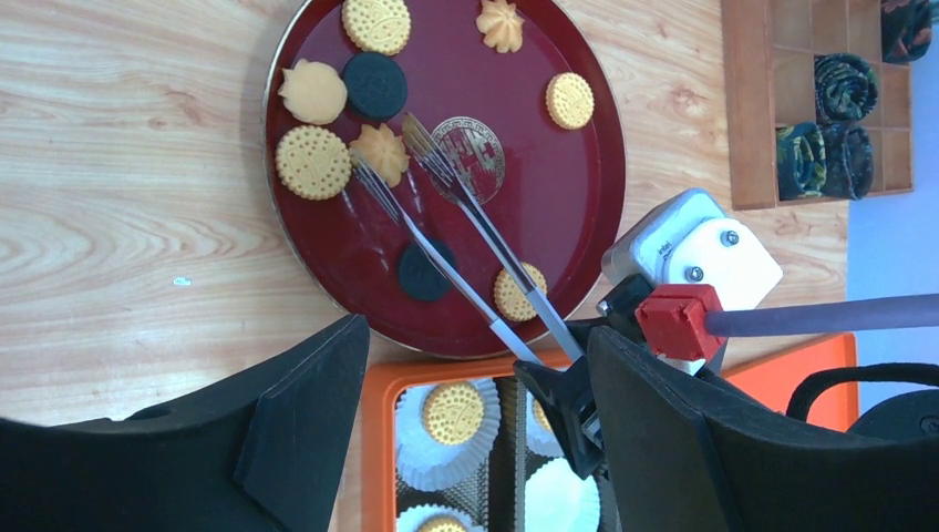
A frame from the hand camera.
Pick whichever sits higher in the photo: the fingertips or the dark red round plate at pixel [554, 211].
The dark red round plate at pixel [554, 211] is higher in the photo.
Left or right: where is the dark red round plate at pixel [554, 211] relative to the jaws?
Right, as far as I can tell.
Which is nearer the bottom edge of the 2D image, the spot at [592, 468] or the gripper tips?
The spot at [592, 468] is nearer the bottom of the 2D image than the gripper tips.
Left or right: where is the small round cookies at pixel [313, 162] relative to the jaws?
Left, as far as I can tell.
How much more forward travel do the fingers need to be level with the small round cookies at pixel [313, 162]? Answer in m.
Close to 0.170 metres.
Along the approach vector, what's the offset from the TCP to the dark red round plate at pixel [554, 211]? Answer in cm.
The dark red round plate at pixel [554, 211]: 23.0 centimetres.
